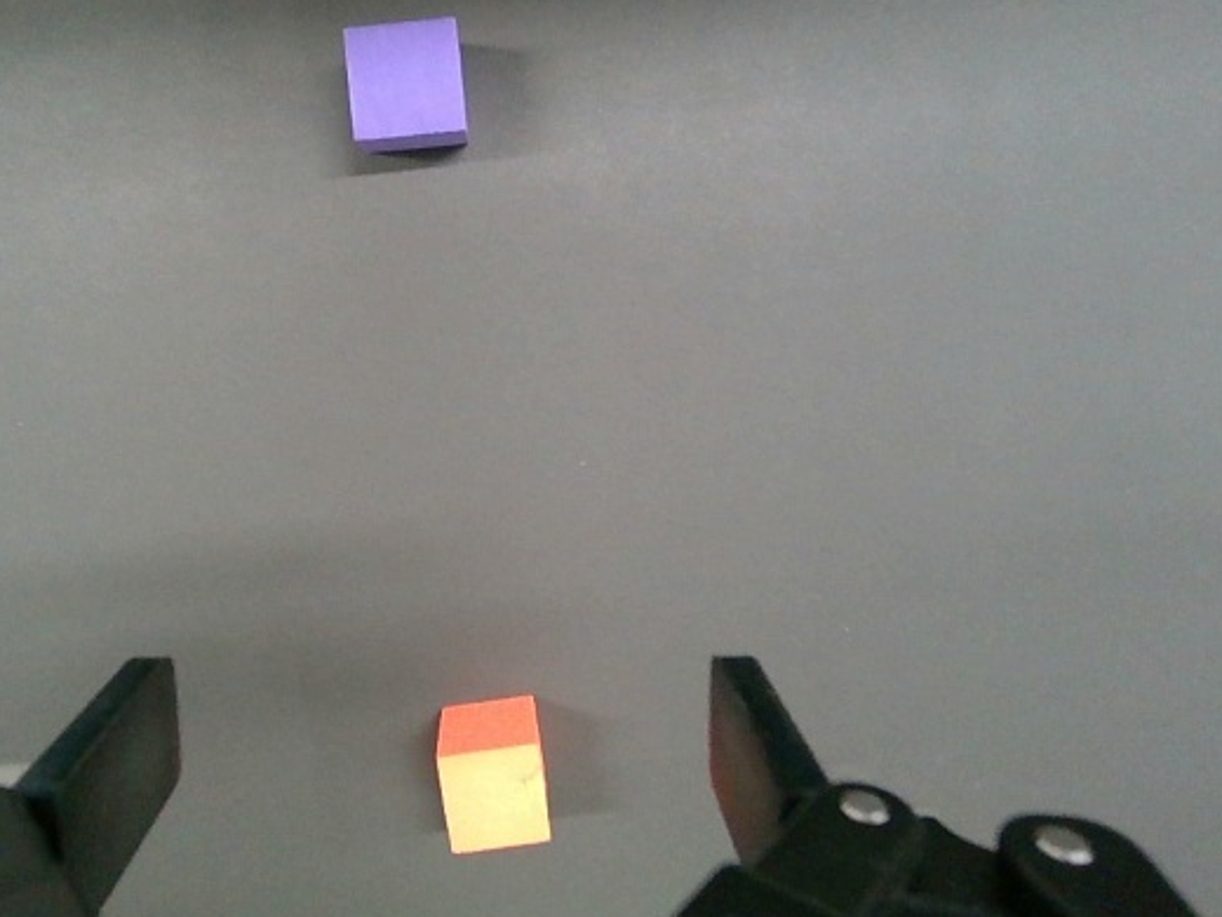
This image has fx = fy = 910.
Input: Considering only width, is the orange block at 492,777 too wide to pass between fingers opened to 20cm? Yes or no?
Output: no
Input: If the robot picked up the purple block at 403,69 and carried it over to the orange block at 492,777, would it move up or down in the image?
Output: down
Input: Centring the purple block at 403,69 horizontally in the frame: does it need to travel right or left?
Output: right
